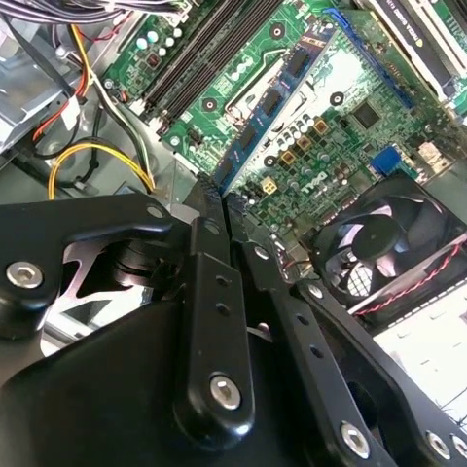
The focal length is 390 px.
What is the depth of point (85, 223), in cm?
9.6
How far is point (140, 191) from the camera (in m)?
0.378
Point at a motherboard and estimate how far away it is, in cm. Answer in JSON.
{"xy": [305, 125], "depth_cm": 32.3}
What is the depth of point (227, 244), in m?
0.118
